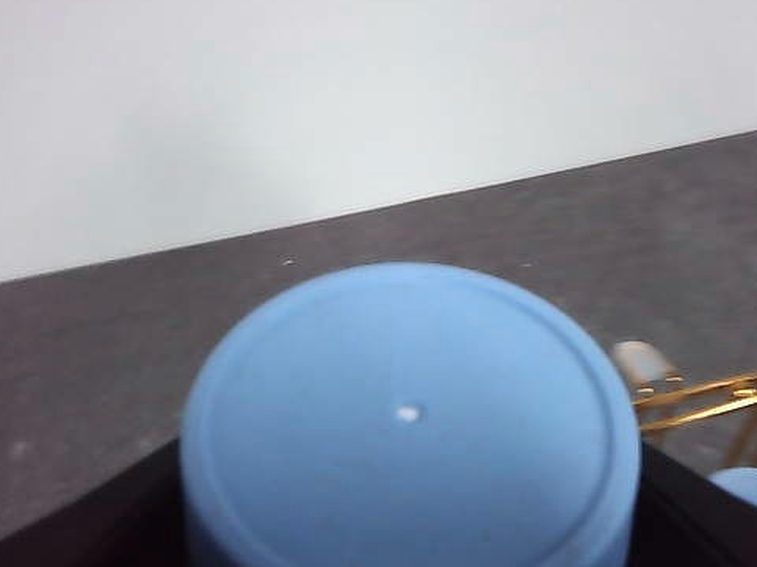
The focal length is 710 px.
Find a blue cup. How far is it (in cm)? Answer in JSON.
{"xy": [409, 439], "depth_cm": 8.7}
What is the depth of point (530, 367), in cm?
9.4
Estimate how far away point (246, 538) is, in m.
0.079
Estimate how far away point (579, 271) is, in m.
0.646
